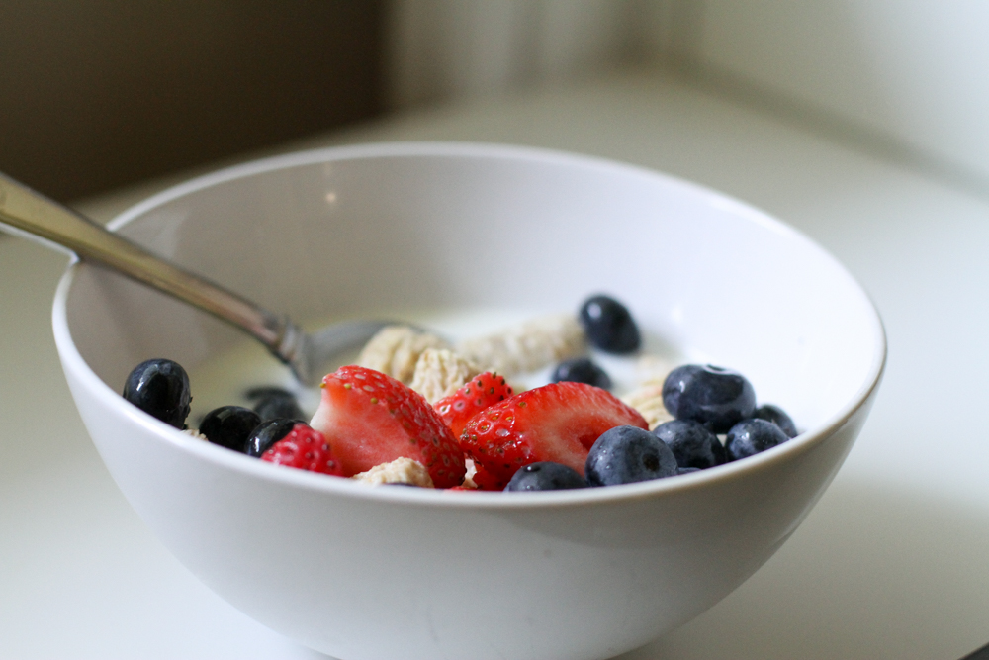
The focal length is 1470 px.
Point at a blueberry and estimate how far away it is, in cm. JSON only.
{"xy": [628, 457], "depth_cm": 25.6}
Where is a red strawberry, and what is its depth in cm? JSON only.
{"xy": [541, 429], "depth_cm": 27.3}
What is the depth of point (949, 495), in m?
0.32
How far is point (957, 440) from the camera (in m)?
0.34
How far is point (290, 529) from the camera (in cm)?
22.8
